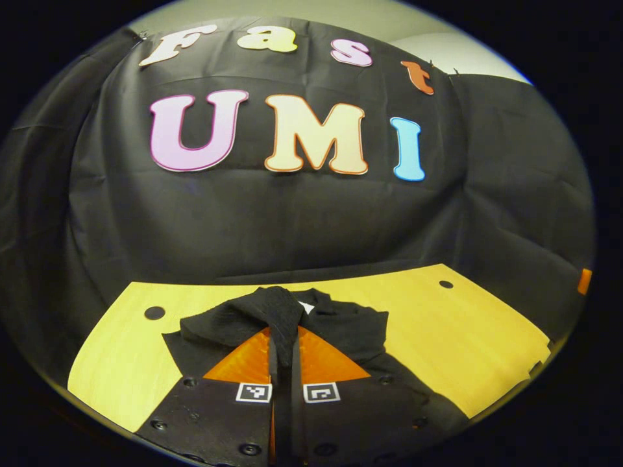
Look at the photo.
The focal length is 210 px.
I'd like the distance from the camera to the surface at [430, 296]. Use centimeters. 47.6
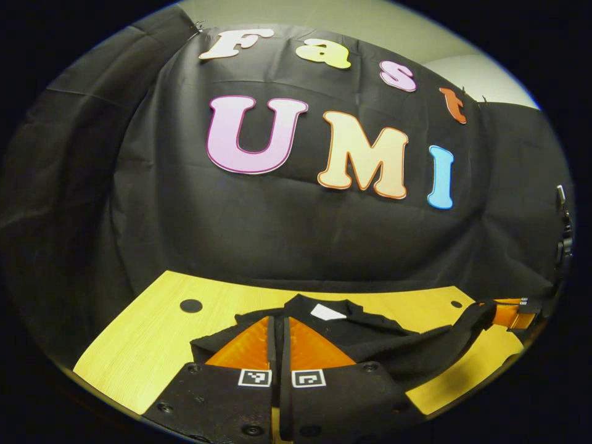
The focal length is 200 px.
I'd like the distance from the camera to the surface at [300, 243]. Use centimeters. 56.7
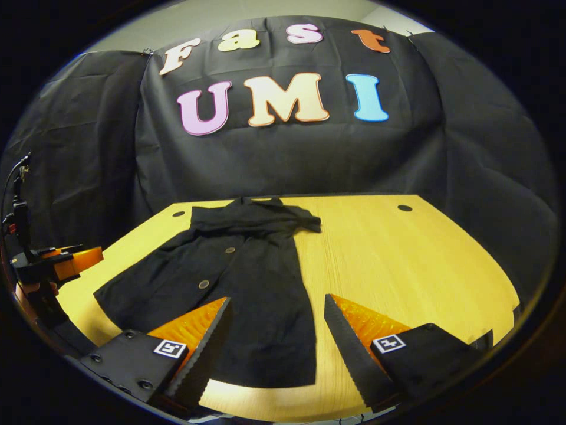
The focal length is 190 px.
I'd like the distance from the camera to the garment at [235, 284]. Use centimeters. 29.6
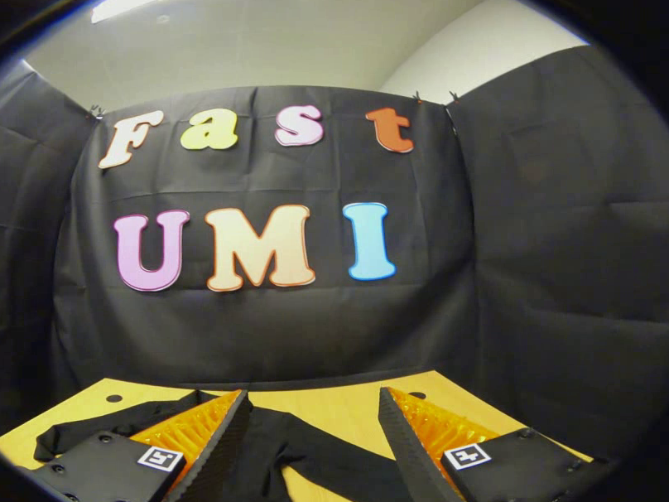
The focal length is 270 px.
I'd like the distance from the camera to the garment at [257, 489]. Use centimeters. 23.6
